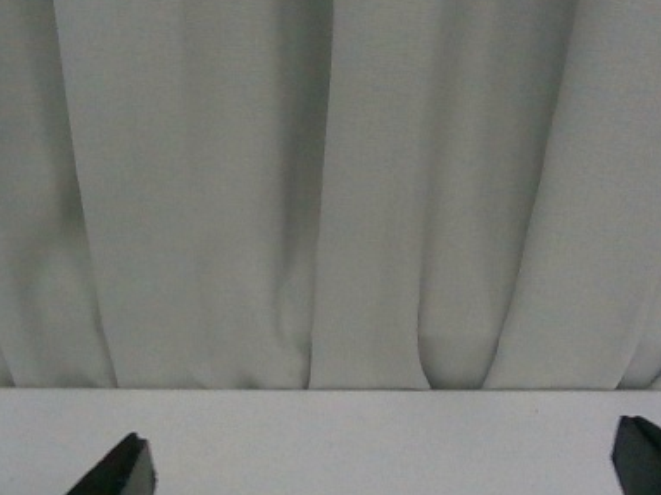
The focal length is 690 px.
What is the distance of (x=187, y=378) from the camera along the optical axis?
49.2cm

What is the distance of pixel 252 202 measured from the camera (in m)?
0.411

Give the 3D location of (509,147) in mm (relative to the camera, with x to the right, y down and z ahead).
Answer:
(102, -57, 403)

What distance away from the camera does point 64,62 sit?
36.1cm

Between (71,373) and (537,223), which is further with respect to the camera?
(71,373)

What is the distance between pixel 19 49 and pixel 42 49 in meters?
0.012

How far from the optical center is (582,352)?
470 millimetres

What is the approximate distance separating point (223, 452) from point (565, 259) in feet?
0.813

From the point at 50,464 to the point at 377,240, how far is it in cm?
25.4

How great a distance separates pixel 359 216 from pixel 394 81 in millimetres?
82

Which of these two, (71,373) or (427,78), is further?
(71,373)

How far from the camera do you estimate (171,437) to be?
453mm

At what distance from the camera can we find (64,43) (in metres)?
0.354

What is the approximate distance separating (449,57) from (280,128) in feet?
0.324

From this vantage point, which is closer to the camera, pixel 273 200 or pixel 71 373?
pixel 273 200

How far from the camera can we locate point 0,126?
386 millimetres

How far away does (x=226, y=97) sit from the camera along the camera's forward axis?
1.237 ft

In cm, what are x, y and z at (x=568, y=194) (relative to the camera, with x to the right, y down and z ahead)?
(13.2, -2.9, 39.1)

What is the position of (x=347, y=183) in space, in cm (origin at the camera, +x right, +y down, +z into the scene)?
(0.9, -3.6, 39.3)

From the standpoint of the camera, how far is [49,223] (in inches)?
16.88

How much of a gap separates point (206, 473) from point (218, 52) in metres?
0.255
